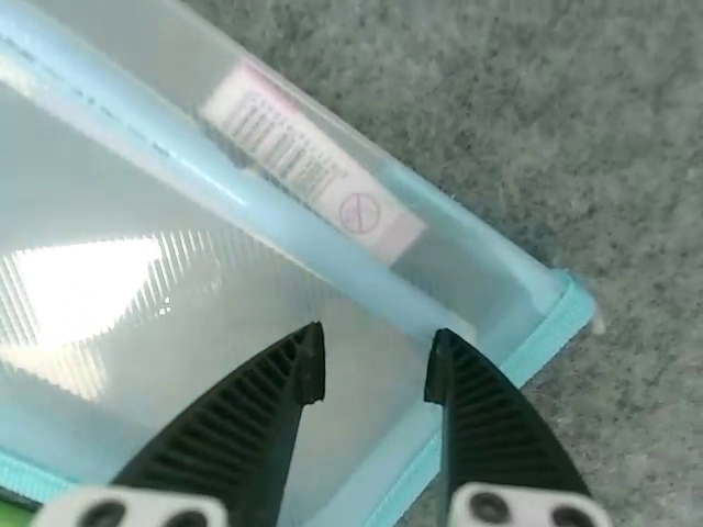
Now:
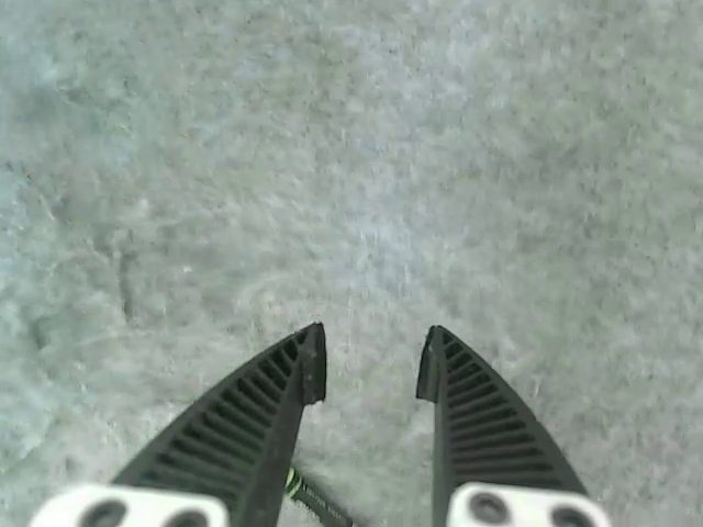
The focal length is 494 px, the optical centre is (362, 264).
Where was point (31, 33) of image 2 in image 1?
out of view
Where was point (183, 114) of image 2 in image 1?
out of view
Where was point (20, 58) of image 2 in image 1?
out of view
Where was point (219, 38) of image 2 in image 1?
out of view
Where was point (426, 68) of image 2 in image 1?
out of view
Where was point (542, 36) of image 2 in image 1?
out of view
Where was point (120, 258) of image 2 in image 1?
out of view
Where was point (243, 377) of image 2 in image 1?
on the gripper
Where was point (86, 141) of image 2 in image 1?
out of view
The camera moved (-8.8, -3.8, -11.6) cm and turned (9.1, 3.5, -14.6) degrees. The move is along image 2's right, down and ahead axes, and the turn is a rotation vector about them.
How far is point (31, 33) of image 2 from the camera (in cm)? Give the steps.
Same point in image 1: out of view, so can't triangulate
Depth by eye ≈ 21.6 cm
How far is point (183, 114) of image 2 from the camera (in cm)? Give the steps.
Same point in image 1: out of view, so can't triangulate
Depth by eye ≈ 22.3 cm
